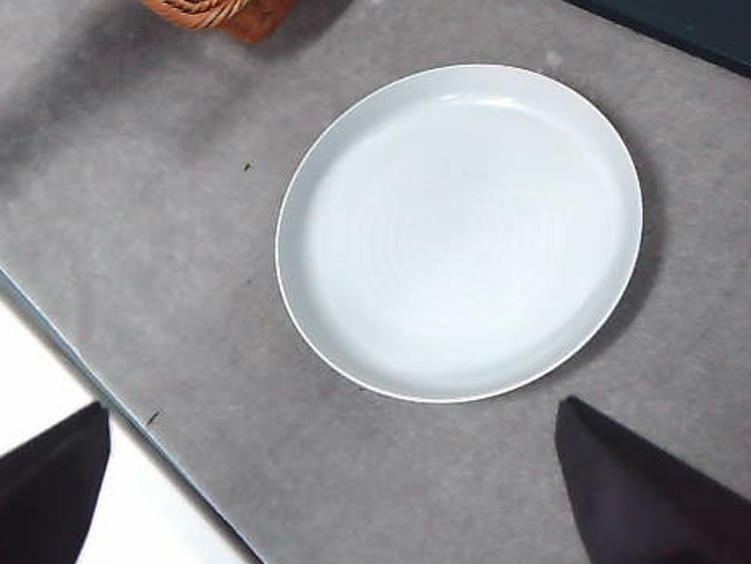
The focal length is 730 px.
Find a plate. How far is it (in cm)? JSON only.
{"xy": [458, 226], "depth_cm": 38.1}
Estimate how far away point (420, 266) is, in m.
0.379
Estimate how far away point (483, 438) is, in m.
0.339
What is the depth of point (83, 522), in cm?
11.2
